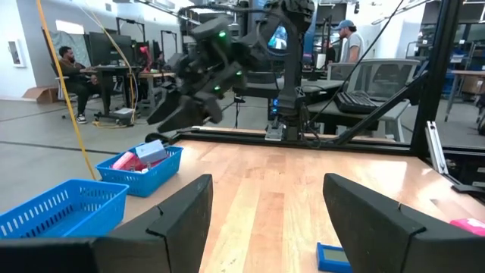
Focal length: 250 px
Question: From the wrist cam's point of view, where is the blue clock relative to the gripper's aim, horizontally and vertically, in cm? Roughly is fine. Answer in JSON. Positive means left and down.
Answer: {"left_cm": -10, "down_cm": 20}

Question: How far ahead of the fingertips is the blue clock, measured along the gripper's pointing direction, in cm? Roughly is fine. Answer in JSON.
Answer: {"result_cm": 15}

